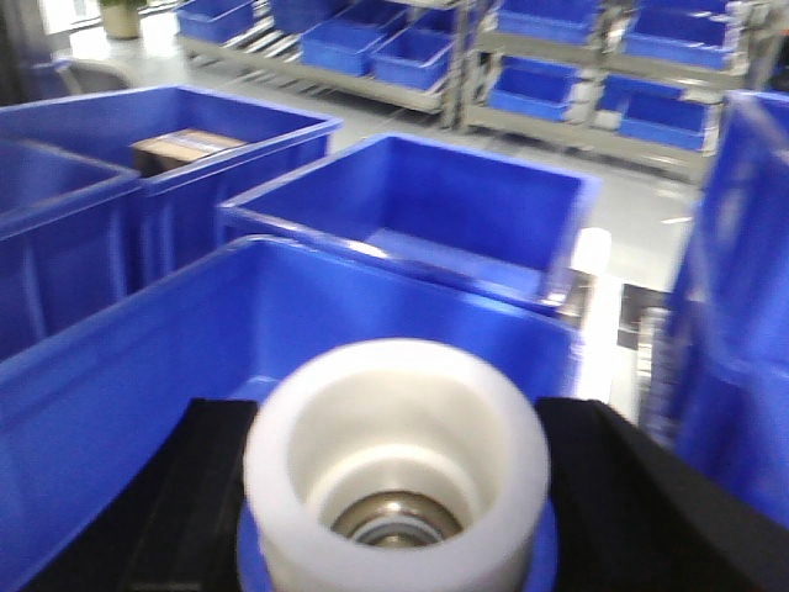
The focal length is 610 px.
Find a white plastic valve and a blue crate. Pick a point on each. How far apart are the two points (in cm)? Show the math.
White plastic valve: pixel (409, 428), depth: about 11.4 cm
Blue crate: pixel (472, 221), depth: about 96.4 cm
Difference in the image plane: about 16.8 cm
Depth difference = 96.4 - 11.4 = 85.0 cm
Total distance = sqrt(difference in the image plane^2 + depth difference^2) = sqrt(16.8^2 + 85.0^2) = 86.6 cm
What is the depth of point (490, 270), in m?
0.938
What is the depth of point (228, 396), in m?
0.585
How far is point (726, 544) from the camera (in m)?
0.070
